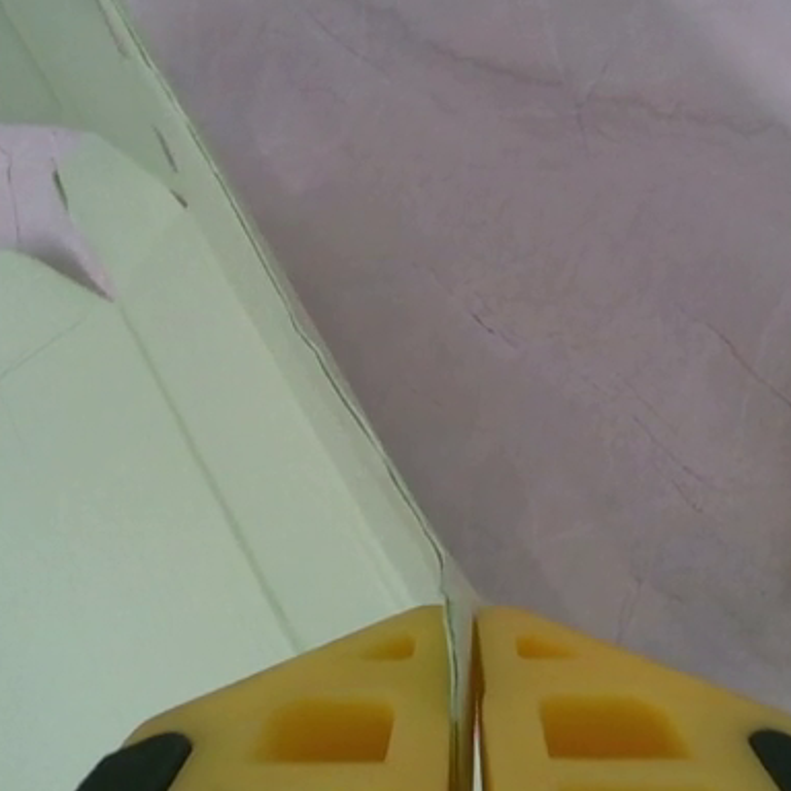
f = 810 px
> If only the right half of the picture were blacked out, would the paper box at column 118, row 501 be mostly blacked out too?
no
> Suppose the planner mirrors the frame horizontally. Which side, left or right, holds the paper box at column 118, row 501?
right
